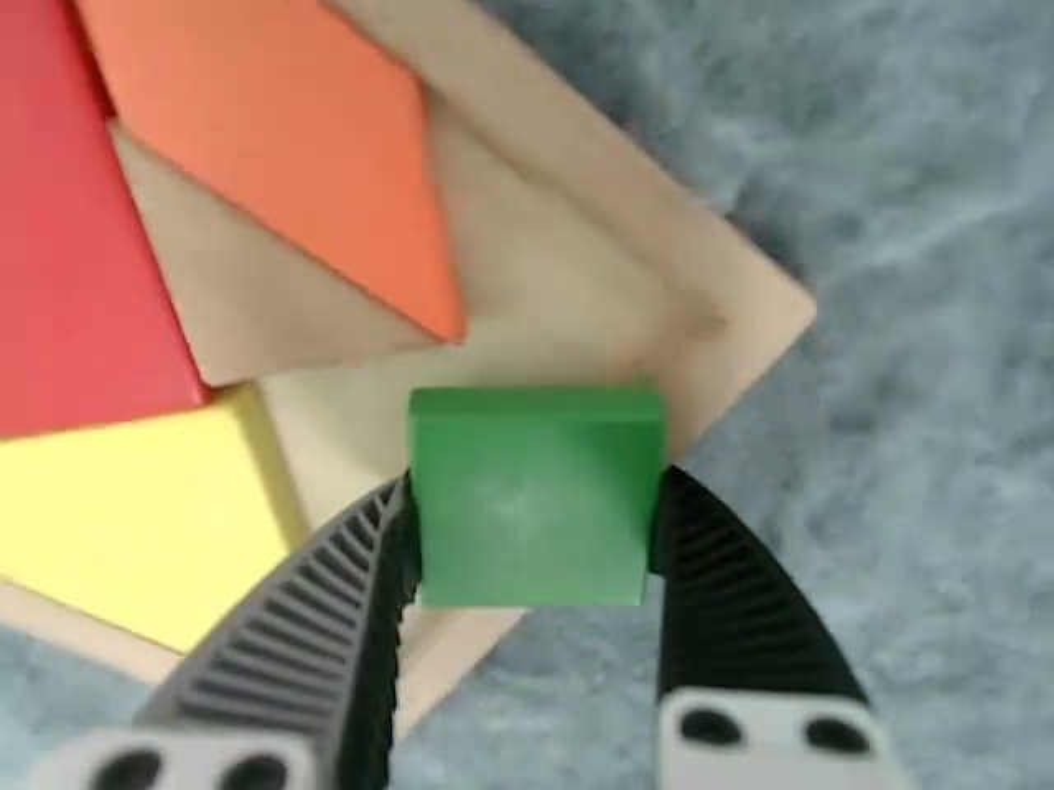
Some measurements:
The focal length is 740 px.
Which is farther away in this picture, the yellow triangle seen at (150, 509) or the orange parallelogram?
=> yellow triangle
With the gripper opened to 5 centimetres, will the green square fit between the fingers? Answer yes or no.
=> Yes.
